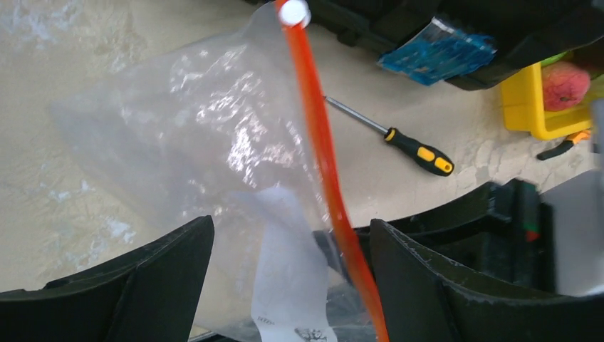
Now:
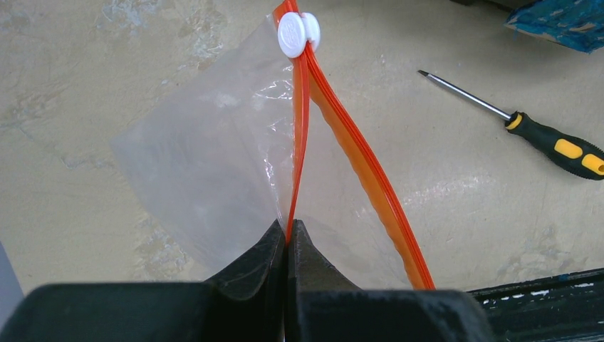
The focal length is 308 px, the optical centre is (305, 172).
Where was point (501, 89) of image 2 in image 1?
[379, 110]
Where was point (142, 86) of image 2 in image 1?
[50, 101]
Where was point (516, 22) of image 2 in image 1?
[382, 62]
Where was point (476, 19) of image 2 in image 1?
[358, 57]
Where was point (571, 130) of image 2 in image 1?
[427, 140]
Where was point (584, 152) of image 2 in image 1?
[435, 156]
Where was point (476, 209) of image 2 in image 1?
[369, 205]
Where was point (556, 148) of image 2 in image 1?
[418, 154]
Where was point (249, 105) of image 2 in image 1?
[170, 122]
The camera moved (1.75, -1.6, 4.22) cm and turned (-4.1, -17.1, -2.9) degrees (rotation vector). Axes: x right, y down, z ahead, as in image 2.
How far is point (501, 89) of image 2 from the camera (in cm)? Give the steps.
Same point in image 1: (379, 110)
Lens distortion: small
Corrected for the turn = (379, 110) rotated by (4.1, 17.1, 2.9) degrees = (494, 84)
Disparity in x = 494 − 501 = -7 px, too small to triangulate
Estimated depth ≈ 29.3 cm
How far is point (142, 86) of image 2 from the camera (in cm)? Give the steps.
Same point in image 1: (50, 101)
Lens distortion: small
Corrected for the turn = (50, 101) rotated by (4.1, 17.1, 2.9) degrees = (178, 82)
Disparity in x = 178 − 142 = 36 px
Pixels from centre = 178 − 305 = -127 px
Depth = (focal length × move right − pixels from centre × move ahead) ÷ disparity = (308 × 1.75 − (-127) × 4.22) ÷ 36 = (539 − (-535.94)) ÷ 36 = 1074.94 ÷ 36 = 29.9 cm
